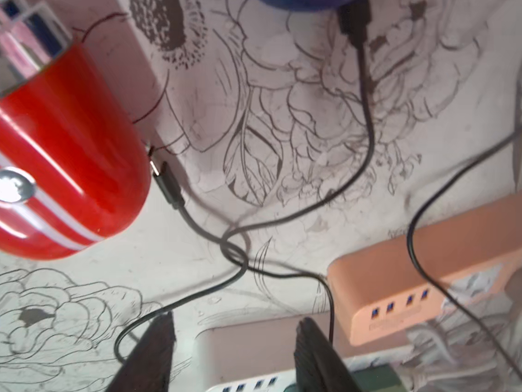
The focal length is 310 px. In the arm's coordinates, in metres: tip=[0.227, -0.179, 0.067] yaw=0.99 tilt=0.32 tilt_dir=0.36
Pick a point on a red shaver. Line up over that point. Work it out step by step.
Red shaver: pixel (14, 155)
Going straight down, the gripper lands at: (203, 198)
Error right in the picture ≈ -0.046 m
Error up in the picture ≈ 0.054 m
Picture right, in the arm's axes = (cos(yaw), sin(yaw)) = (cos(0.99), sin(0.99)) = (0.549, 0.836)
Picture up, in the arm's axes = (-sin(yaw), cos(yaw)) = (-0.836, 0.549)
Move = error right · picture right + error up · picture up = -0.046 · (0.549, 0.836) + 0.054 · (-0.836, 0.549) = (-0.070, -0.009) m
Target = tip + move = (0.227, -0.179) + (-0.070, -0.009) = (0.157, -0.188) m
Distance to move = √((-0.070)² + (-0.009)²) = 0.071 m
Lined up already (within 0.02 m)? 0.071 ≥ 0.02, so no
